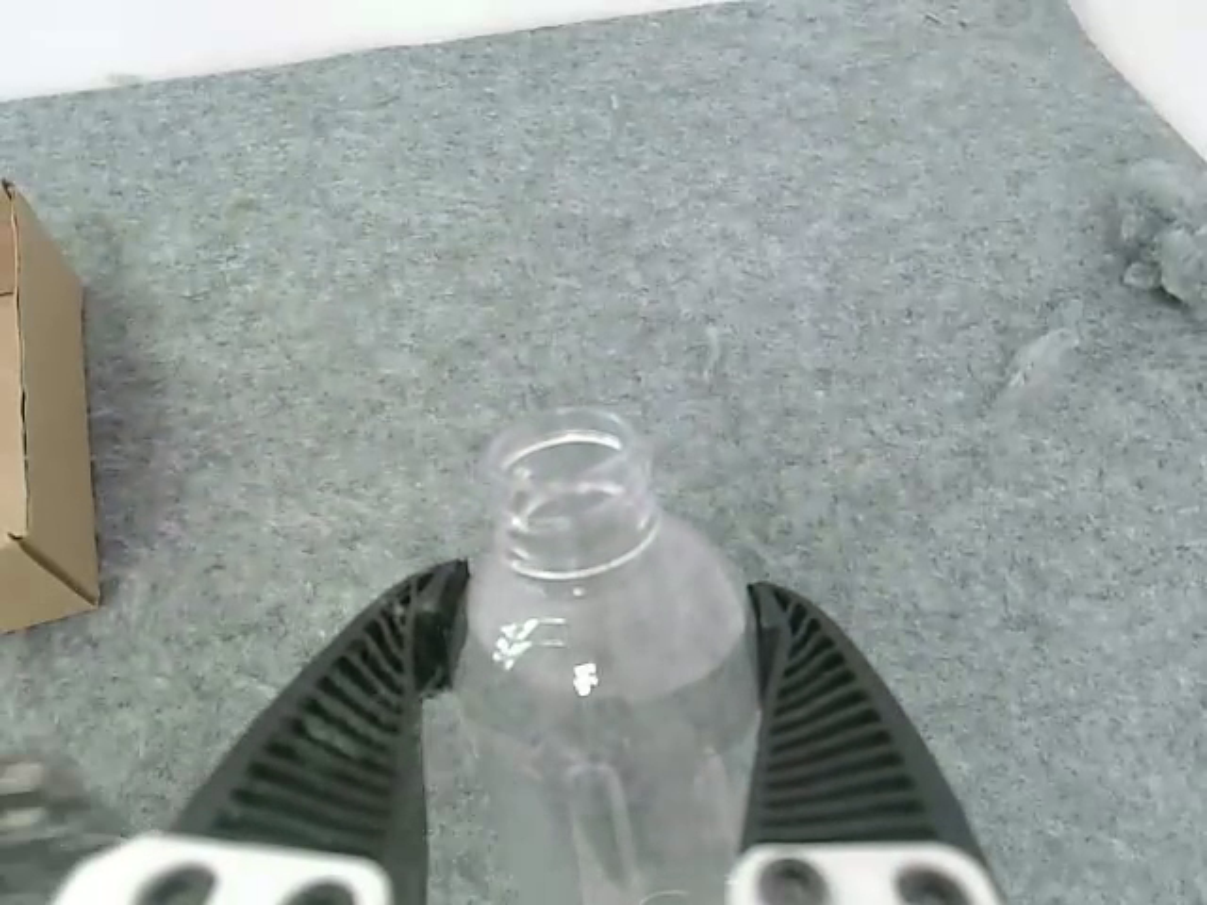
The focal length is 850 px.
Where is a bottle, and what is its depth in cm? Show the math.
Pixel: (606, 679)
Opposite edges: (461, 657), (753, 657)
Apparent size = 753 − 461 = 292 px
True size ≈ 4.3 cm
Depth = focal length × true size / apparent size = 850 × 4.3 / 292 = 12.5 cm
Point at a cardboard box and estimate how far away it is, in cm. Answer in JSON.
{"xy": [48, 526], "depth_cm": 26.3}
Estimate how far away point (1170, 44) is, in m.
0.476
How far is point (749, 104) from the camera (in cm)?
47.9
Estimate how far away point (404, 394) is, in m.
0.349
